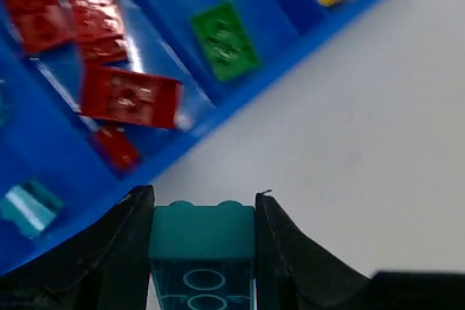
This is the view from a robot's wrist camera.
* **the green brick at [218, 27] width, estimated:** 1.2 in.
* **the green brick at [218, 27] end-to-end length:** 1.9 in.
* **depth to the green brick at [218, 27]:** 12.3 in.
